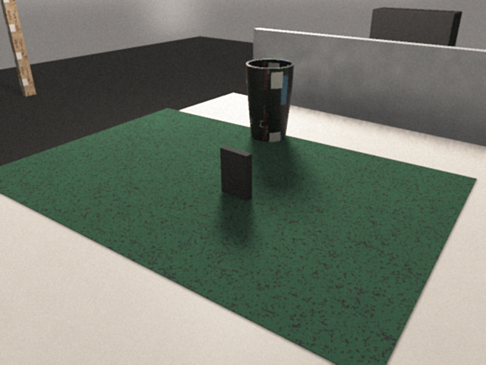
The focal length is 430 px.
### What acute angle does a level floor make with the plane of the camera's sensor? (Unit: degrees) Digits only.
63

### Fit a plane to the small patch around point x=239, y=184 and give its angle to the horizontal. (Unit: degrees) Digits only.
90

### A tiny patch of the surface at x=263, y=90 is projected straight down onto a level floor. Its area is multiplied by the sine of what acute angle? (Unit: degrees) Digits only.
3

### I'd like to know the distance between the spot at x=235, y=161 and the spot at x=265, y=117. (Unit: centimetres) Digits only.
21

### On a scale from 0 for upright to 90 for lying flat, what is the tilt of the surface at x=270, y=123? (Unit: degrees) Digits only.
5

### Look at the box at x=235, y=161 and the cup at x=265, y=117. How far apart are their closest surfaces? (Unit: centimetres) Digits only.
19

